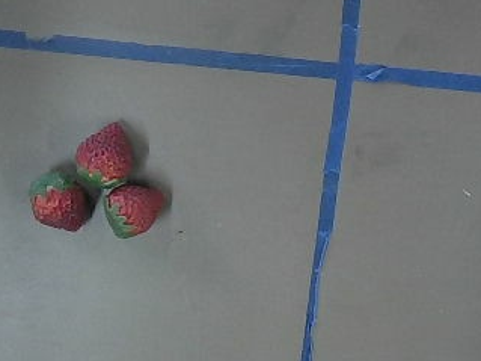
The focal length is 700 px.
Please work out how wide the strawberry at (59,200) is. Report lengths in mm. 37
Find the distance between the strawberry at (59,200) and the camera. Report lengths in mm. 411
